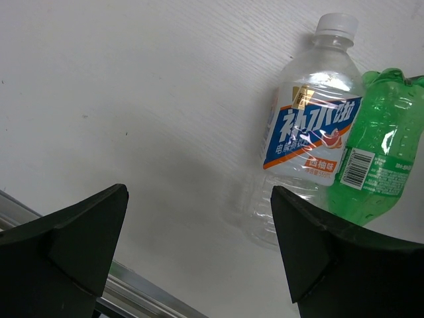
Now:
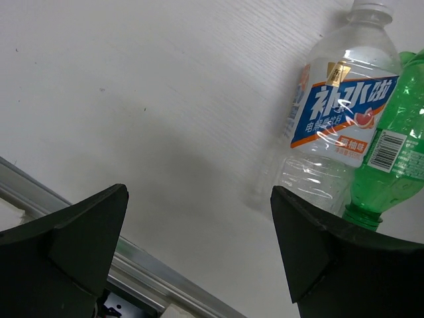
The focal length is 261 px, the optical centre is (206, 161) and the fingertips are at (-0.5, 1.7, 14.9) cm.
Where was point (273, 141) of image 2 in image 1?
[251, 160]
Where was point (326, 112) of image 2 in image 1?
[293, 134]
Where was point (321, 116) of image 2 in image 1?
[289, 138]
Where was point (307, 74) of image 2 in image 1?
[276, 96]
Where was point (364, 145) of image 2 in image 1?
[334, 164]
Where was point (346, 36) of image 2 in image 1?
[311, 60]
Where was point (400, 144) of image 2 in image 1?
[369, 161]
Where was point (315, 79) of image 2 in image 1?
[282, 102]
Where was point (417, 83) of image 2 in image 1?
[385, 100]
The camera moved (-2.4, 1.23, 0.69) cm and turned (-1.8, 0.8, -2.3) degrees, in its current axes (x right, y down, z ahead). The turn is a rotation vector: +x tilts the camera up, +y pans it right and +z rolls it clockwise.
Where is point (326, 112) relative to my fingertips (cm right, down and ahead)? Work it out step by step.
Same point in image 1: (293, 134)
Lens distortion: small
With the camera's turn undone = (293, 134) rotated by (1.8, -0.8, 2.3) degrees = (290, 129)
Disparity in x = 290 − 326 = -36 px
Pixels from centre = 290 − 206 = 84 px
Depth = (focal length × move right − pixels from centre × move ahead) / disparity = (261 × (-2.4) − 84 × 0.69) / (-36) = (-626.4 − 57.96) / (-36) = -684.36 / (-36) = 19.0 cm
Right of the camera = (x − centre x) × depth / focal length = (326 − 206) × 19.0 / 261 = 8.7 cm
Down from the camera = (y − centre y) × depth / focal length = (112 − 161) × 19.0 / 261 = -3.6 cm
Offset = (right, down, depth) − fingertips = (8.7, -3.6, 19.0) − (-0.5, 1.7, 14.9) = (9.2, -5.3, 4.1) cm
Is that point where the fingertips would close? no
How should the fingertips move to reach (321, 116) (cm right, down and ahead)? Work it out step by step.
Same point in image 1: (289, 138)
Lens distortion: small
With the camera's turn undone = (289, 138) rotated by (1.8, -0.8, 2.3) degrees = (286, 133)
Disparity in x = 286 − 321 = -35 px
Pixels from centre = 286 − 206 = 80 px
Depth = (focal length × move right − pixels from centre × move ahead) / disparity = (261 × (-2.4) − 80 × 0.69) / (-35) = (-626.4 − 55.2) / (-35) = -681.6 / (-35) = 19.5 cm
Right of the camera = (x − centre x) × depth / focal length = (321 − 206) × 19.5 / 261 = 8.6 cm
Down from the camera = (y − centre y) × depth / focal length = (116 − 161) × 19.5 / 261 = -3.4 cm
Offset = (right, down, depth) − fingertips = (8.6, -3.4, 19.5) − (-0.5, 1.7, 14.9) = (9.1, -5.1, 4.6) cm
Is that point where the fingertips would close? no
